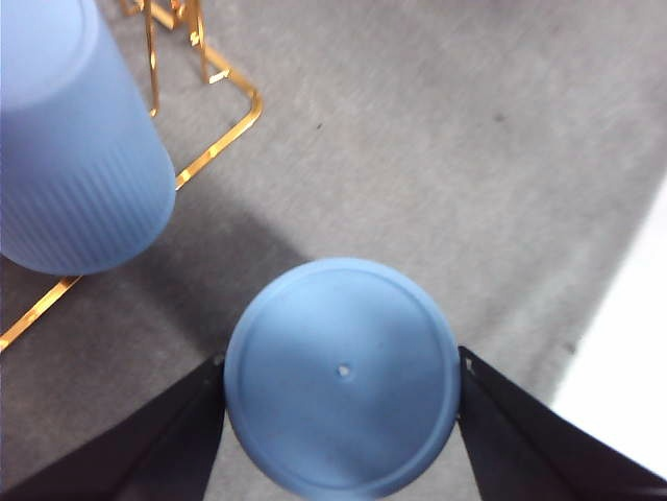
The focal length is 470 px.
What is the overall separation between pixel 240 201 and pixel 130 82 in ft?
0.404

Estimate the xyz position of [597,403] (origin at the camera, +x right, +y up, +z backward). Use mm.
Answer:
(158, -94, -293)

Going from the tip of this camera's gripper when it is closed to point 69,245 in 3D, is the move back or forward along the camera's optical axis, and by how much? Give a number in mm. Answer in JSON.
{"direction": "forward", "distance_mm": 54}

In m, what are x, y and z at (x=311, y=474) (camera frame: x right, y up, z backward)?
(-0.007, -0.049, -0.104)

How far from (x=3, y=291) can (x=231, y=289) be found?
0.365 feet

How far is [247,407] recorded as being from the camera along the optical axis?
107 mm

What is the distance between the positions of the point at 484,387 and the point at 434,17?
31.8cm

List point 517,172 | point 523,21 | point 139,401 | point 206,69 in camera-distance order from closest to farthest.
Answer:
point 139,401 < point 206,69 < point 517,172 < point 523,21

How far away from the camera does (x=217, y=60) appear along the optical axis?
0.295 metres

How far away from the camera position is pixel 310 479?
10.4 centimetres

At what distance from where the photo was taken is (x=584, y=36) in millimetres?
374

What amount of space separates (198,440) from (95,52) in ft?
0.339

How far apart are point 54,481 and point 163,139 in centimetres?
23.7

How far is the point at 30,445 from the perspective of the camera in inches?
8.76

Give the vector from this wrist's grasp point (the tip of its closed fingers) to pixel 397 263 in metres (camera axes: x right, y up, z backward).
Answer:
(0.033, 0.022, -0.165)

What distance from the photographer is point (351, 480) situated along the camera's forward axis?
0.105 m

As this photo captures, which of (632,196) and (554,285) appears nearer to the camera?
(554,285)

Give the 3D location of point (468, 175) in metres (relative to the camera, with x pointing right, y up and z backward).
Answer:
(0.085, 0.050, -0.316)

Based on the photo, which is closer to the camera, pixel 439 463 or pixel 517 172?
pixel 439 463

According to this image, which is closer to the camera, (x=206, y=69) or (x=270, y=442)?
(x=270, y=442)

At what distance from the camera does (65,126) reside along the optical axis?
0.424ft

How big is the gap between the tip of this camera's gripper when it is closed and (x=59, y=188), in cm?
10.4

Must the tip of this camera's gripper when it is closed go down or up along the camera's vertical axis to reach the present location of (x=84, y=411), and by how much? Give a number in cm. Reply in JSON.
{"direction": "down", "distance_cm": 4.8}

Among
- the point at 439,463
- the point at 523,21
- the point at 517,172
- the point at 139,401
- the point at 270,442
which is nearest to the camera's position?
the point at 270,442

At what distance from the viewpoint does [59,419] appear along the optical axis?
0.748 feet

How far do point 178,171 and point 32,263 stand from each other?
0.103 m

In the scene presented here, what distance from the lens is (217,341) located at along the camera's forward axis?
0.253 m
